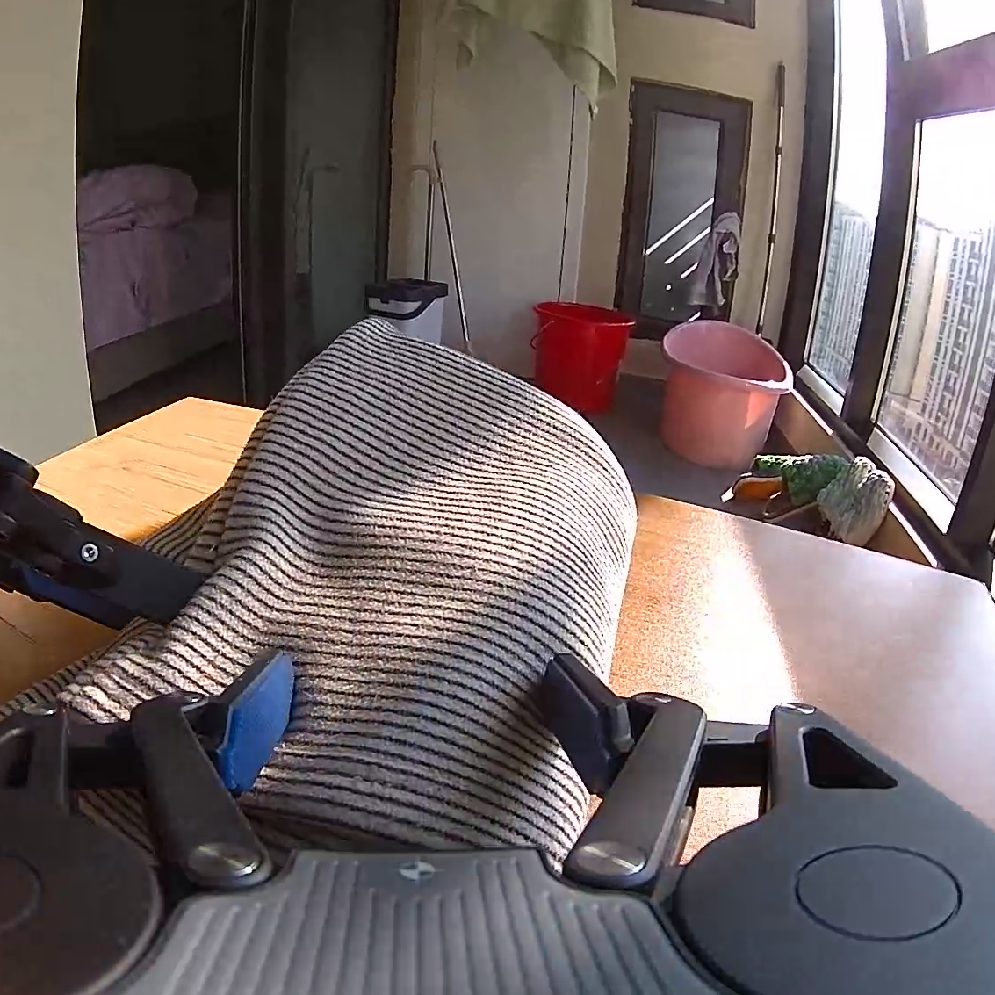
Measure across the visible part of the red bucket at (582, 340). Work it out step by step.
Real size ≈ 29.6 cm
Edges: (532, 341), (618, 366)
Size in the image = √((618 − 532)² + (366 − 341)²) = 90 px
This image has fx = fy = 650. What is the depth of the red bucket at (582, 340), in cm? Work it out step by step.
Depth = focal length × real size ÷ size in the image = 650 × 29.6 ÷ 90 = 213.8 cm
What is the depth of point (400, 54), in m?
1.93
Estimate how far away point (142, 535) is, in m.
0.32
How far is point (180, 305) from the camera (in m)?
2.05
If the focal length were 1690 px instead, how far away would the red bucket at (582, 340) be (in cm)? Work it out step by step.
Depth = focal length × real size ÷ size in the image = 1690 × 29.6 ÷ 90 = 555.8 cm
